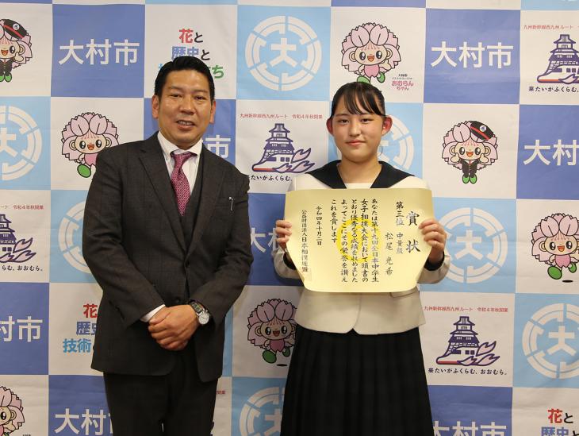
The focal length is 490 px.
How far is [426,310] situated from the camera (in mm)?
2166

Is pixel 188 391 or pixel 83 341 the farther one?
pixel 83 341

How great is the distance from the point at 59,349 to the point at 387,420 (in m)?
1.45

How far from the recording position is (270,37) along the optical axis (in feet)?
7.00

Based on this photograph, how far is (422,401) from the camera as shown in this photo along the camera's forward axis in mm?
1675

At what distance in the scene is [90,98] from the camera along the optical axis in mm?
2143

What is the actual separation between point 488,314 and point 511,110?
0.90 metres

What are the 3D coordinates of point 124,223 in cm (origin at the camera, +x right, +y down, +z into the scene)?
(-54, 2, 161)

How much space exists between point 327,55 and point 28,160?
4.55ft

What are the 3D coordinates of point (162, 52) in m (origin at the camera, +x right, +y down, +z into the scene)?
(-0.56, -0.73, 2.14)

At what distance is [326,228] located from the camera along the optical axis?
169 centimetres

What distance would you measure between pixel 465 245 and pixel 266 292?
904 mm

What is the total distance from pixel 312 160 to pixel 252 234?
42 cm

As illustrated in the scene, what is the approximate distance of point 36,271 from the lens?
215 centimetres

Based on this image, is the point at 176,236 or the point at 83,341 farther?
the point at 83,341

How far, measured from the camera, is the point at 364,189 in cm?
165

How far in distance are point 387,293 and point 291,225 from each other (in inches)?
15.9

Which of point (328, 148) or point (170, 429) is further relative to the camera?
point (328, 148)

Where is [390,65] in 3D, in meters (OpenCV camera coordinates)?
(0.44, -0.67, 2.14)

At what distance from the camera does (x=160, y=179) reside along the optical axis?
1.61 m

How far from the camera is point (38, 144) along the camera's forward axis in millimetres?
2150
